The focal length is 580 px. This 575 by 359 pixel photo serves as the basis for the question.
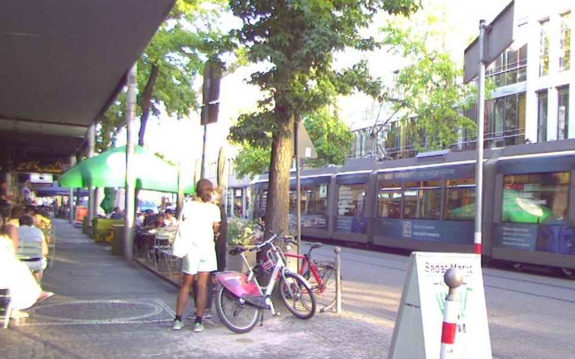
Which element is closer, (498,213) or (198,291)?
(198,291)

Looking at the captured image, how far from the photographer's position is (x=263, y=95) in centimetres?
879

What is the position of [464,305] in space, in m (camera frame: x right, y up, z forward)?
(2.78, -1.91, 8.71)

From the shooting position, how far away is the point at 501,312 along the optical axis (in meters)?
8.08

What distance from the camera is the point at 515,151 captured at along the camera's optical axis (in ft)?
47.7

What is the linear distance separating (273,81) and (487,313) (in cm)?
442

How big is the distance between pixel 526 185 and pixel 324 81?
8.12 meters

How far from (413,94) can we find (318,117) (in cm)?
1369

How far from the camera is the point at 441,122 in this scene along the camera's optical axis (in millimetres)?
28278

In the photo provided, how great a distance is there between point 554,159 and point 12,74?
11.6 m

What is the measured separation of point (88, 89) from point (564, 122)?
21.5 m

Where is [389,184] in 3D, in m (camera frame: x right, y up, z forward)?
(3.65, -0.16, 20.29)

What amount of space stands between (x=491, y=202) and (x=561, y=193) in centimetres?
253

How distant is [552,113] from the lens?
26.8m

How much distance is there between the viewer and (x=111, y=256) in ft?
50.4

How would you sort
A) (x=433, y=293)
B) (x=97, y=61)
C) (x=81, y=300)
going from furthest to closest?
(x=97, y=61)
(x=81, y=300)
(x=433, y=293)

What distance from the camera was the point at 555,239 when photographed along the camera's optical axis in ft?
42.8

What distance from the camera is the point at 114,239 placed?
686 inches

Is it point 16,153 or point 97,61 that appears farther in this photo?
point 16,153

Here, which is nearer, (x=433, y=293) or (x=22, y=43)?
(x=433, y=293)

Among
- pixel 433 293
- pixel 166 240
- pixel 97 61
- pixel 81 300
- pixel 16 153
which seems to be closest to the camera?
pixel 433 293

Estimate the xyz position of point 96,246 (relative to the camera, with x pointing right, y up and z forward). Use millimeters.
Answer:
(-5614, -1950, 18448)

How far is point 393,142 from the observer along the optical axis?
40281mm
